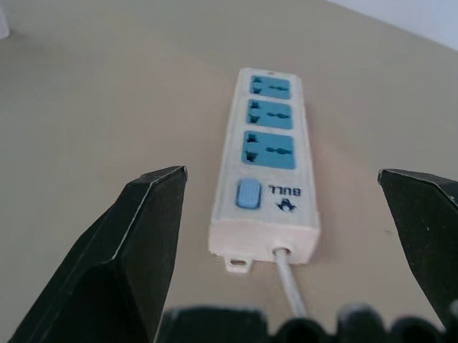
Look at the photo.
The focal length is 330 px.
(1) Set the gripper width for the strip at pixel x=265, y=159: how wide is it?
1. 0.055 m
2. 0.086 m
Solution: 1.
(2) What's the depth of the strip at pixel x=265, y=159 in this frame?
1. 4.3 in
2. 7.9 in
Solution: 2.
